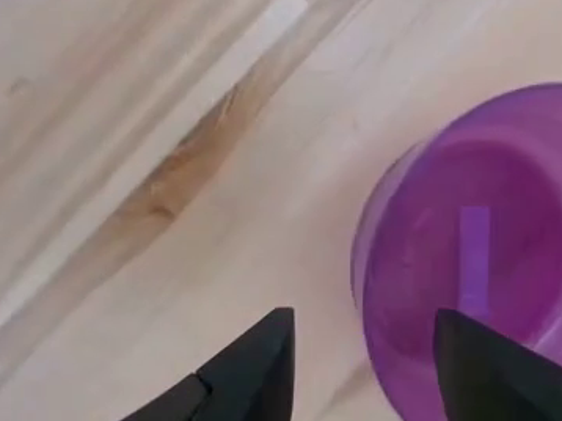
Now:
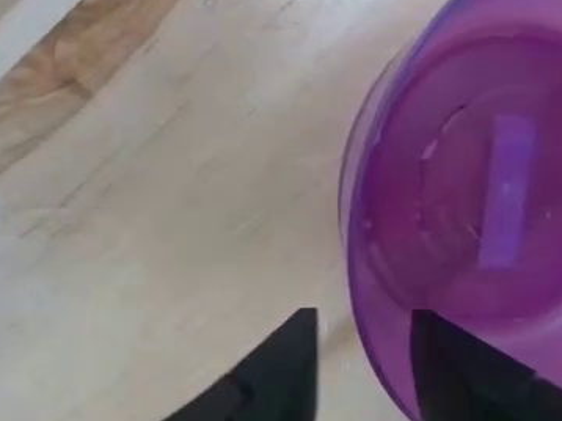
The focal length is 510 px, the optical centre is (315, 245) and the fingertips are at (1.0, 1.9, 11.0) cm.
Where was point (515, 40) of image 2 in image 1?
[477, 152]
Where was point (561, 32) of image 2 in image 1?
[508, 145]
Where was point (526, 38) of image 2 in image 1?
[484, 151]
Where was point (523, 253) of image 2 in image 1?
[491, 306]
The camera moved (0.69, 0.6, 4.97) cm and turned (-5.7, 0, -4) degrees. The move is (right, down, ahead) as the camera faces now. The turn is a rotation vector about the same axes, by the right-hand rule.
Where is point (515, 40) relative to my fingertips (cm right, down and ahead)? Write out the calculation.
In image 1: (477, 152)
Lens distortion: small
Corrected for the turn = (477, 152) rotated by (5.7, 0, 4) degrees = (489, 110)
Disparity in y = 110 - 40 = 70 px
Pixels from centre = 110 - 245 = -135 px
Depth = (focal length * move down - pixels from centre * move ahead) / disparity = (510 * 0.6 - (-135) * 4.97) / 70 = (306 - (-670.95)) / 70 = 976.95 / 70 = 14.0 cm
Right of the camera = (x - centre x) * depth / focal length = (515 - 315) * 14.0 / 510 = 5.5 cm
Down from the camera = (y - centre y) * depth / focal length = (40 - 245) * 14.0 / 510 = -5.6 cm
Offset = (right, down, depth) - fingertips = (5.5, -5.6, 14.0) - (1.0, 1.9, 11.0) = (4.5, -7.5, 3.0) cm
Would closing now pinch that exact spot? no
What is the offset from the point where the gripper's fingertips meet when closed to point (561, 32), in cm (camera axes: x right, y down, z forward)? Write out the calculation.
In image 1: (508, 145)
Lens distortion: small
Corrected for the turn = (508, 145) rotated by (5.7, 0, 4) degrees = (521, 105)
Disparity in y = 105 - 32 = 73 px
Pixels from centre = 105 - 245 = -140 px
Depth = (focal length * move down - pixels from centre * move ahead) / disparity = (510 * 0.6 - (-140) * 4.97) / 73 = (306 - (-695.8)) / 73 = 1001.8 / 73 = 13.7 cm
Right of the camera = (x - centre x) * depth / focal length = (561 - 315) * 13.7 / 510 = 6.6 cm
Down from the camera = (y - centre y) * depth / focal length = (32 - 245) * 13.7 / 510 = -5.7 cm
Offset = (right, down, depth) - fingertips = (6.6, -5.7, 13.7) - (1.0, 1.9, 11.0) = (5.6, -7.6, 2.7) cm
Would closing now pinch that exact spot? no
